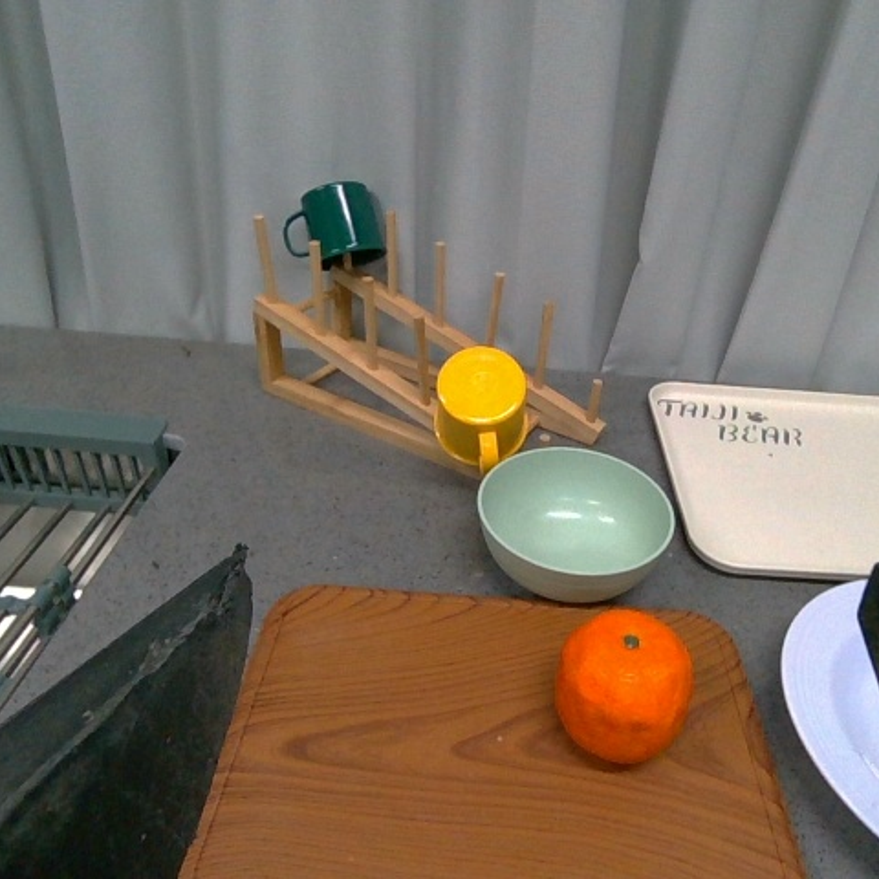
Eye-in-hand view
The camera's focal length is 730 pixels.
the orange span across: 2.7 inches
the sink rack near (10, 531) → the orange near (625, 683) length: 22.2 inches
the orange depth (from camera): 14.3 inches
camera depth of the sink rack: 25.2 inches
